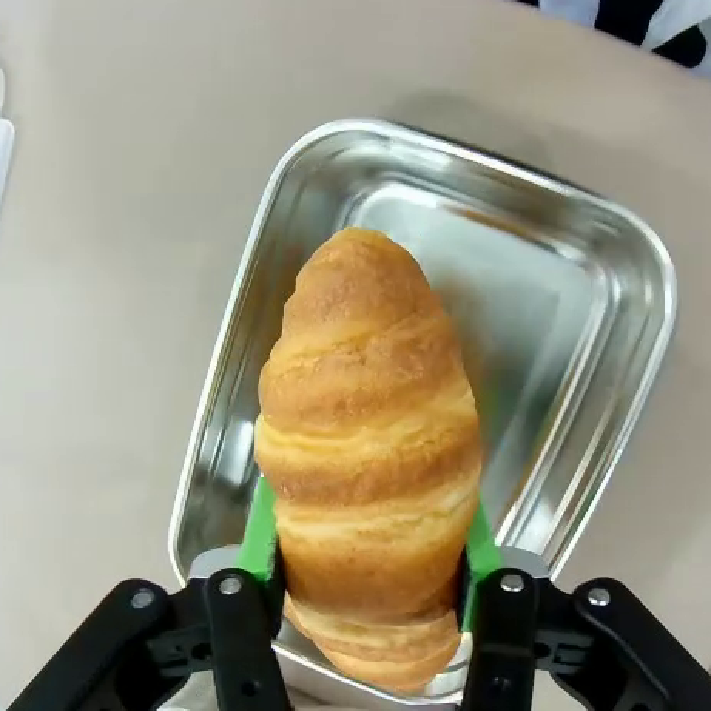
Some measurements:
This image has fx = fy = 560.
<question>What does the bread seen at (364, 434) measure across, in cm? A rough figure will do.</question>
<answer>5cm wide.</answer>
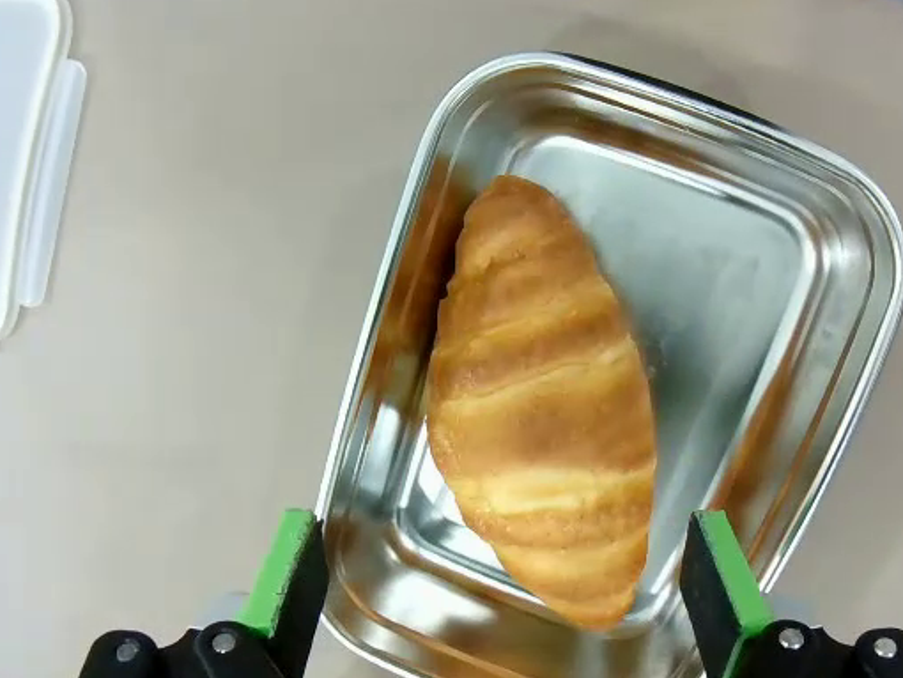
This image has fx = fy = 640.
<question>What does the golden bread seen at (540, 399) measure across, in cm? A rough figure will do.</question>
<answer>7cm wide.</answer>
